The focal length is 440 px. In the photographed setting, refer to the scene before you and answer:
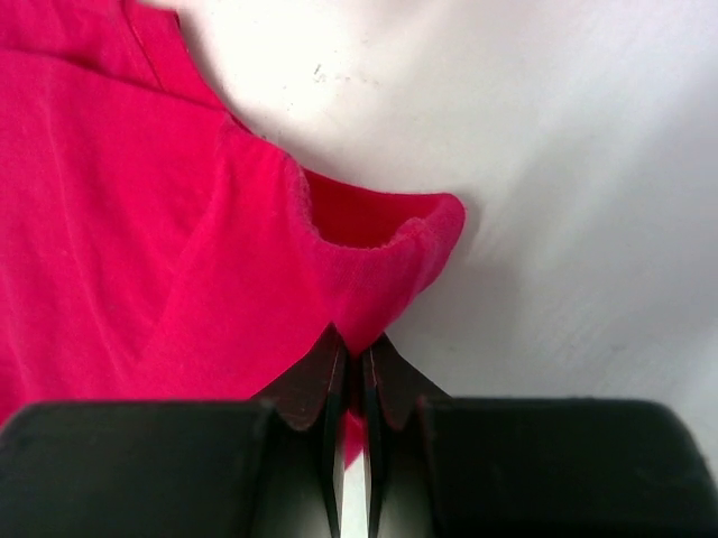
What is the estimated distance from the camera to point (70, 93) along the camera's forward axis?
0.19 metres

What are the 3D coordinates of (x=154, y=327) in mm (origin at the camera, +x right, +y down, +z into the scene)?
(-84, 25, 182)

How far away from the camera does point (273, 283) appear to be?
0.16 m

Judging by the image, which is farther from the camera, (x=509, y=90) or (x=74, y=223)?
(x=74, y=223)

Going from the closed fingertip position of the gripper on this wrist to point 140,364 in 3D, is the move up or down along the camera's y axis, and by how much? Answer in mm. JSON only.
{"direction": "down", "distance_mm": 22}

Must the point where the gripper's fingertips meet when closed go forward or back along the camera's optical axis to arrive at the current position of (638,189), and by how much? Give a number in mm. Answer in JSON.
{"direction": "back", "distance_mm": 22}

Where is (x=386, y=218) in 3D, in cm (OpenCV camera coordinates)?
(1.0, -1.7, 15.0)

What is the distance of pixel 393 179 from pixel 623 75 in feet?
0.24

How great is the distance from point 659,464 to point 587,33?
139 mm

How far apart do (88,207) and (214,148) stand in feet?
0.23

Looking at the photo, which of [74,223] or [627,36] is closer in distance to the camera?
[627,36]

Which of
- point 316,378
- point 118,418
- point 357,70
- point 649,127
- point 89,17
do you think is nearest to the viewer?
point 118,418

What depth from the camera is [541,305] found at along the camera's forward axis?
0.454 ft

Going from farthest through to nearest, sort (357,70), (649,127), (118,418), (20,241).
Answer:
(20,241) > (357,70) > (649,127) > (118,418)

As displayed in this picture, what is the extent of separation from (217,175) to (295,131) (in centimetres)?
3.4

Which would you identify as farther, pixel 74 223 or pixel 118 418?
pixel 74 223

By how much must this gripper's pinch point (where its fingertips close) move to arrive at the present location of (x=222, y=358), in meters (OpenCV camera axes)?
(-0.048, 0.016, 0.018)

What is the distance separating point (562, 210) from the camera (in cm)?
13.5

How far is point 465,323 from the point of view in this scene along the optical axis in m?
0.15

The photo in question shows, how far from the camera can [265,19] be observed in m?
0.17

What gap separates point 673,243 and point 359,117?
0.11 m

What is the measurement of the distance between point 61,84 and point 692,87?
236mm

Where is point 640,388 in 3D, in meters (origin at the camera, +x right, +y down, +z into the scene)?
(0.084, 0.036, 0.130)

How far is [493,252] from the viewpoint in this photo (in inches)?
5.62

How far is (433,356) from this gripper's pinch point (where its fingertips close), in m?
0.03

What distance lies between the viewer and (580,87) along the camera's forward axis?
13.1 cm

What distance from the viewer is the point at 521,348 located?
0.464 ft
